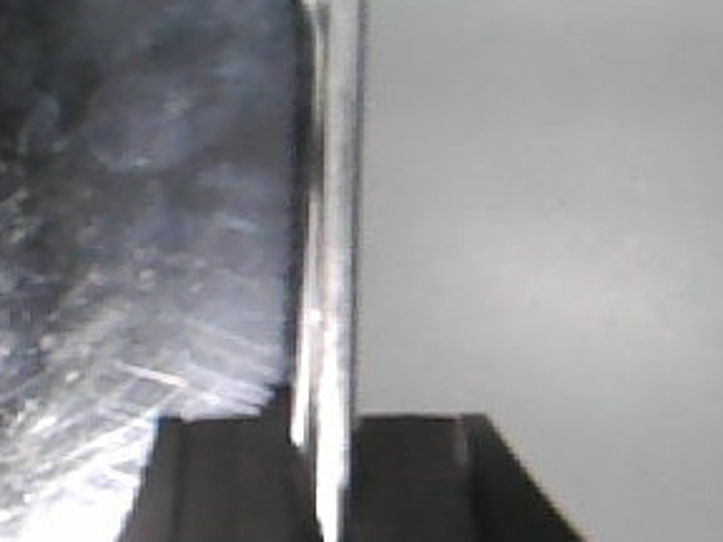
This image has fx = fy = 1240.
What's the as-the-crow-flies distance from the surface at <327, 533> to the surface at <508, 342>? Answer in inches. Just the number.
48.5
Which of the surface at <197, 179> and the surface at <684, 131> is at the front, depth-wise?
surface at <197, 179>
What distance is the surface at <222, 81> from the camera at? Answer in inches. Just the number.
8.6
If you measured from the camera, would the surface at <327, 533> or the surface at <508, 342> be closer?
surface at <327, 533>
Depth to the surface at <81, 61>, please. Answer in inches. Just the number.
9.6
Depth of the surface at <598, 322> from the viewer? Answer in inches. Just the number.
52.2
